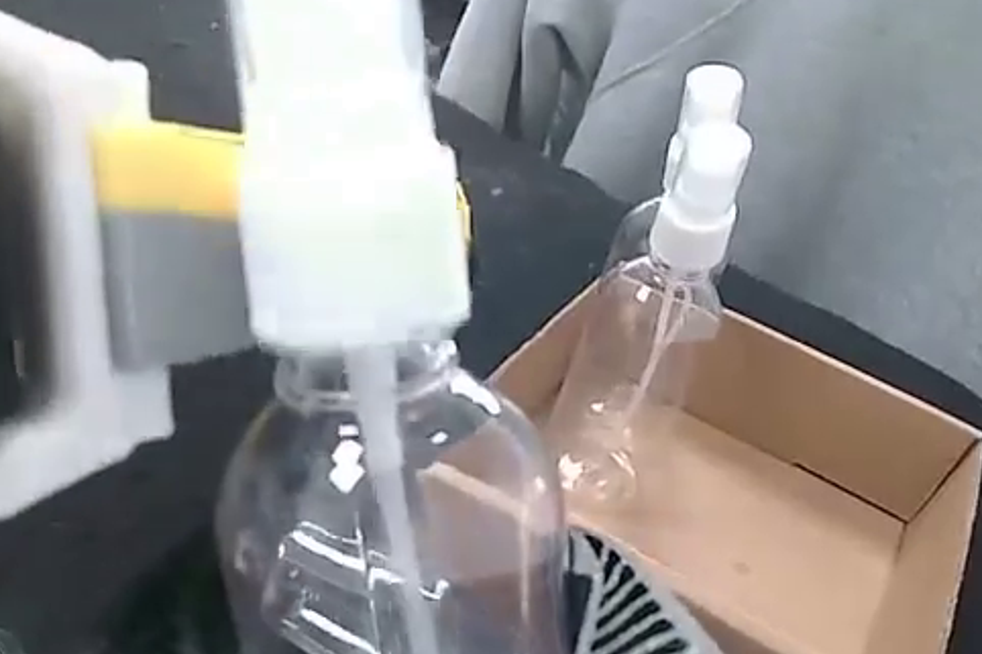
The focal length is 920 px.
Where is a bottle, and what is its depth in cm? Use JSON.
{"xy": [655, 304], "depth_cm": 30.7}
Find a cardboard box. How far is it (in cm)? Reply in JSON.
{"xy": [813, 536], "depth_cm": 34.1}
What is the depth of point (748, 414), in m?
0.377
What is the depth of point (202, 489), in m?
0.311
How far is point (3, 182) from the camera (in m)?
0.089
